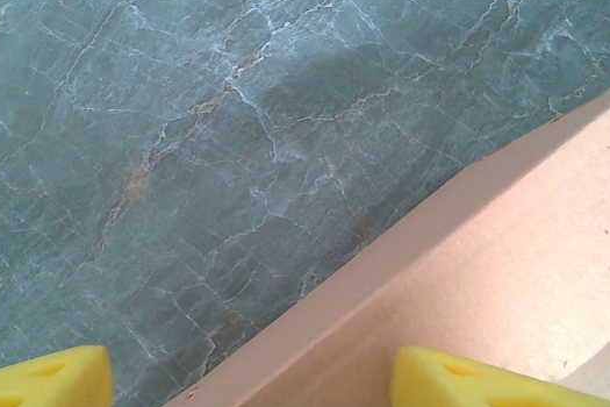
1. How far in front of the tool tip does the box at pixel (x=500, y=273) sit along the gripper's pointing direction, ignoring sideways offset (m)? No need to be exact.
About 0.01 m
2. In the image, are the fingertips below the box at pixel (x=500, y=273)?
Yep
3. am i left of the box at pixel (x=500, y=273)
Yep
